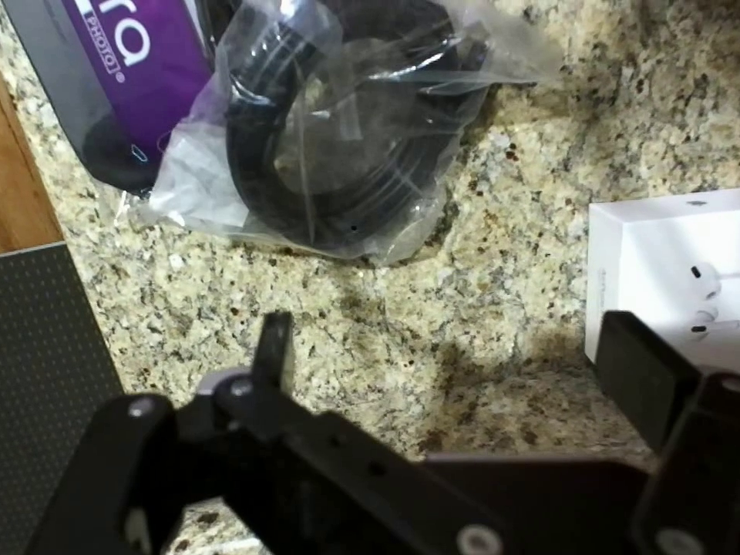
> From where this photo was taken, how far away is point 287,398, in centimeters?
About 11.1 centimeters.
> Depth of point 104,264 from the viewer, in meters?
About 0.342 meters.
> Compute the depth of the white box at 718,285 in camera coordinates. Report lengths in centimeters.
About 31.2 centimeters.
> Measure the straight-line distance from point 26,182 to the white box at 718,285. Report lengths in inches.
About 49.7 inches.
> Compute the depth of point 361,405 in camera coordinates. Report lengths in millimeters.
About 382 millimeters.
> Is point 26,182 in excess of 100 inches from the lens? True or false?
False.
